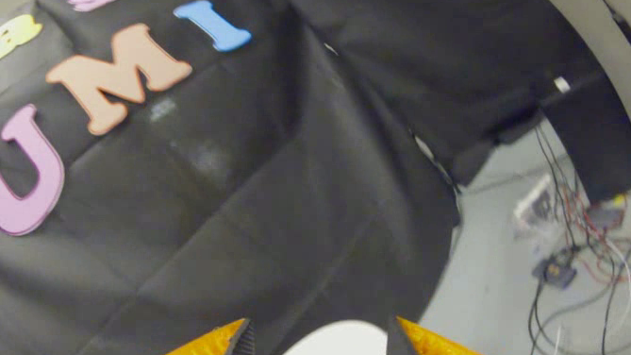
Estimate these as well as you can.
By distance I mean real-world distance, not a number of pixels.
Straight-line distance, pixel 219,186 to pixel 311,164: twenty-nine centimetres.
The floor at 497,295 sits sixty-two centimetres from the camera.
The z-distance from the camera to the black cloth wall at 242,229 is seventy-four centimetres.
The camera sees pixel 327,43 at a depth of one hundred nine centimetres.
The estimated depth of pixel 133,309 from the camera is fifty-four centimetres.
